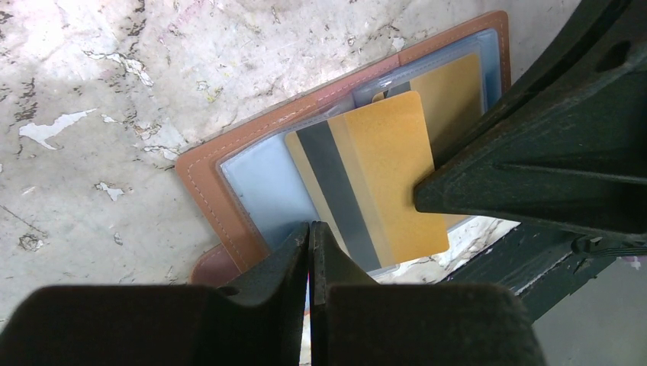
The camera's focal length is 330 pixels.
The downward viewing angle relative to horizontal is 58 degrees.
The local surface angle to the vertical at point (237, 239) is 87 degrees.
